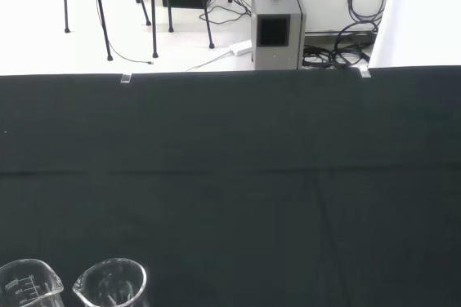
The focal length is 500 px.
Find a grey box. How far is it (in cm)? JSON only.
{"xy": [275, 29], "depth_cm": 228.8}
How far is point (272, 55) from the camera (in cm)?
236.3
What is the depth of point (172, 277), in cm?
63.4
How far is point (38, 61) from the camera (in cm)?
260.0
